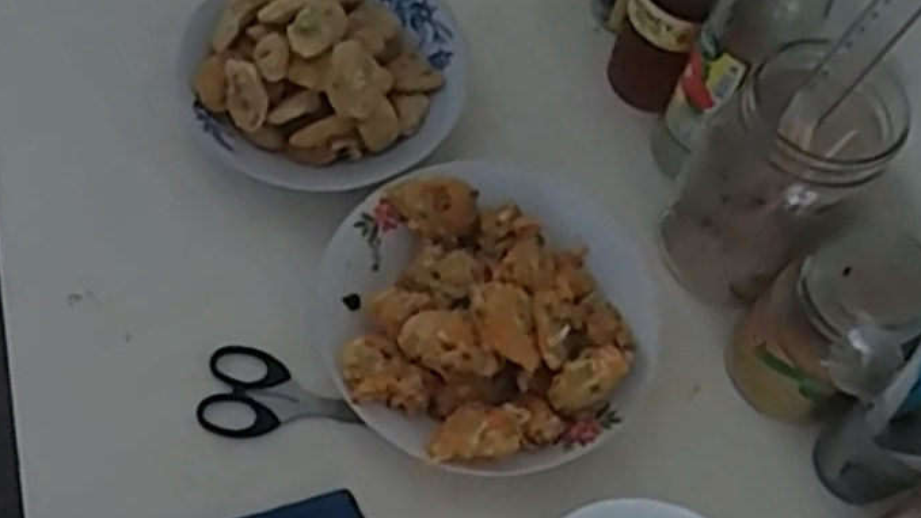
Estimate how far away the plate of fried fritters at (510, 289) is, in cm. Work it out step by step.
Endpoints: (320, 320), (657, 320)
Actual size ≈ 20.4 cm
Size in the image = 657 − 320 = 337 px
Focal length ≈ 1010 px
Distance = focal length × actual size ÷ size in the image = 1010 × 20.4 ÷ 337 = 61.1 cm
